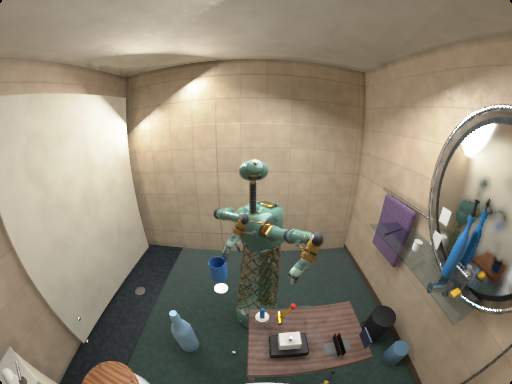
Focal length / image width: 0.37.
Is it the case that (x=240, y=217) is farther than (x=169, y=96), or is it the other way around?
(x=169, y=96)

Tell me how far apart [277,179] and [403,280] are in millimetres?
1861

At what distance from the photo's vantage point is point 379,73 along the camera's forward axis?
1.588 m

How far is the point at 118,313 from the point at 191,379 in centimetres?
111.8

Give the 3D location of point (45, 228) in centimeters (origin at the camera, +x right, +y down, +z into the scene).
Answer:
(-169.1, 29.3, 84.2)

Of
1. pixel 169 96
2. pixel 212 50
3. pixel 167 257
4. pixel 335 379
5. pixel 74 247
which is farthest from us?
pixel 167 257

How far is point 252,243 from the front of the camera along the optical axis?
1191mm

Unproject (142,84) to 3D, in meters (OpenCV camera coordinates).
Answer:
(-1.492, -1.413, 1.934)

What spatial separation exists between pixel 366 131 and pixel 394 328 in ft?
7.634

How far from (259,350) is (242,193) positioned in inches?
75.72

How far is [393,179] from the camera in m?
1.620

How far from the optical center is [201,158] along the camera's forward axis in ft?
7.527

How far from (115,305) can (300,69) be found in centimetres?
353.2

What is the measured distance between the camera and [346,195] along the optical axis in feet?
8.069

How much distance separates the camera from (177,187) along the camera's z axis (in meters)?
2.424

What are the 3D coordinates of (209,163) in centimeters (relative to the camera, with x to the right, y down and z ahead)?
(-57.8, -35.4, 231.7)

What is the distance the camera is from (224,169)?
2.344 metres

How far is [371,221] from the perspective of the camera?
2.035m

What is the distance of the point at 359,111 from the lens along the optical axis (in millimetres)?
2066

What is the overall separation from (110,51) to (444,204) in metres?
2.989

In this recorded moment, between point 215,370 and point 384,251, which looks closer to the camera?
point 215,370

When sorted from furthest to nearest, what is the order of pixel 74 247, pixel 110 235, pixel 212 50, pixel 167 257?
pixel 167 257, pixel 110 235, pixel 212 50, pixel 74 247

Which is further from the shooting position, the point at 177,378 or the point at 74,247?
the point at 74,247
